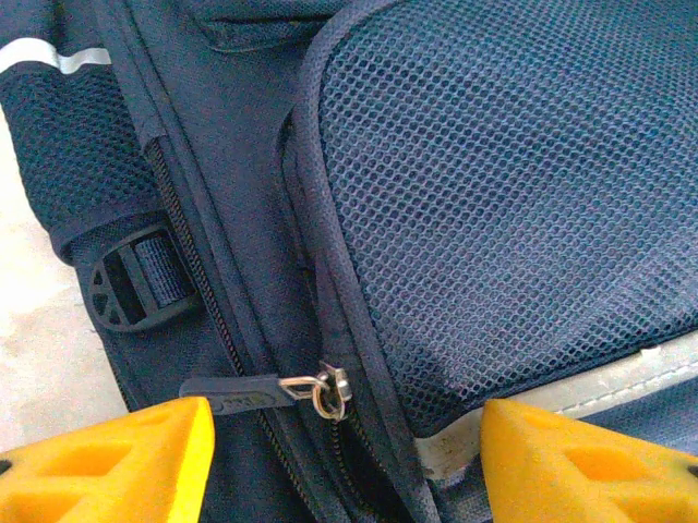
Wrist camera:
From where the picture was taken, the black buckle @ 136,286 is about 5.6 inches away.
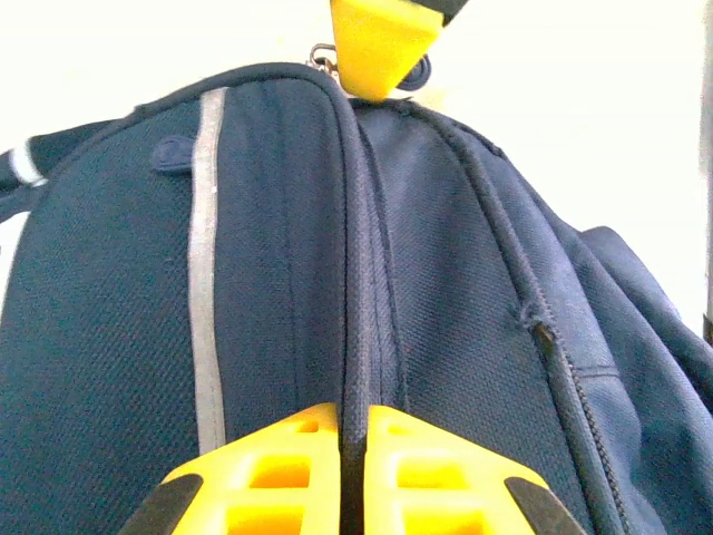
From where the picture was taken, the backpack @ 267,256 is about 4.7 inches away.
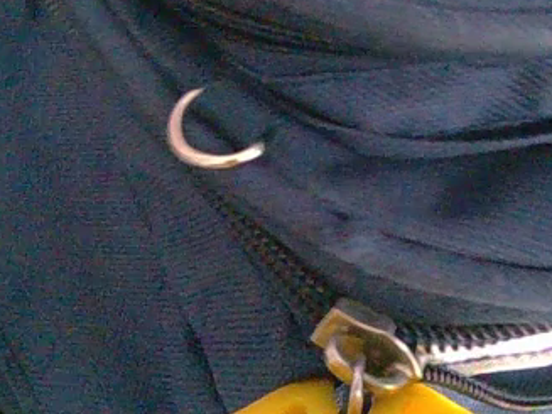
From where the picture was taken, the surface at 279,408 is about 3.3 inches away.
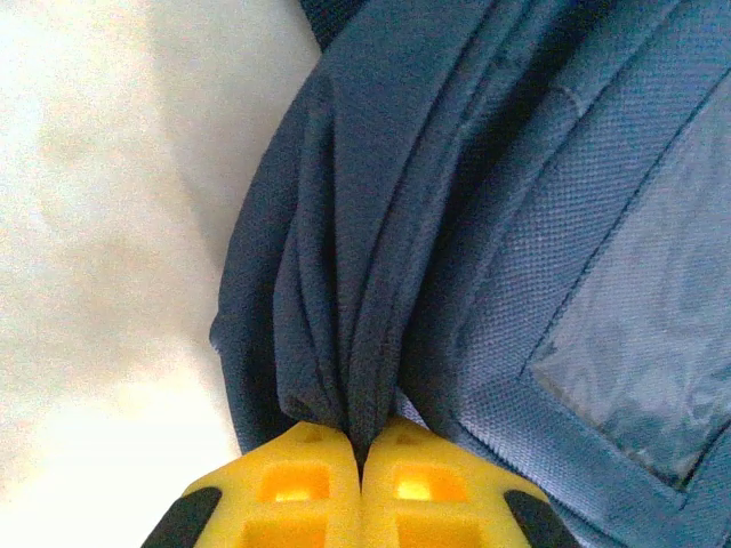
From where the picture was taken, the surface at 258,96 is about 4.4 inches away.
